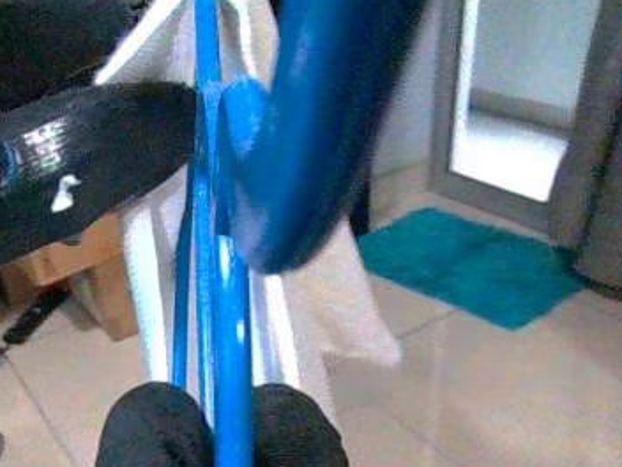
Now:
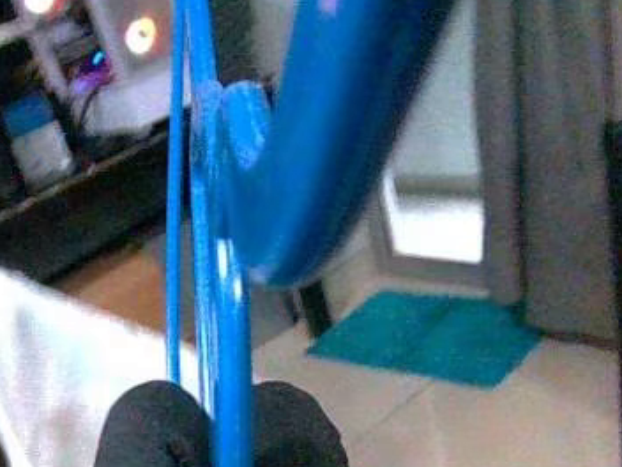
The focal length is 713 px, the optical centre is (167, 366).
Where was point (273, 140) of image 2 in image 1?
on the gripper
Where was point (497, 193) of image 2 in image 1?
[580, 128]
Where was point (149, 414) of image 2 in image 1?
on the gripper
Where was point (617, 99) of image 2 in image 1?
out of view
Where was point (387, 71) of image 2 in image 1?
on the gripper
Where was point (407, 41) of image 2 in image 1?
on the gripper
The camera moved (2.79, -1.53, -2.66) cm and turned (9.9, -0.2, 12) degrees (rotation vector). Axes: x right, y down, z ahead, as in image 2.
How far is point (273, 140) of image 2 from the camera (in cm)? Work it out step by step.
In image 1: it moves with the camera, so can't triangulate
Depth ≈ 5.5 cm
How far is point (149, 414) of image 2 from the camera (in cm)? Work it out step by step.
In image 1: it moves with the camera, so can't triangulate
Depth ≈ 7.8 cm
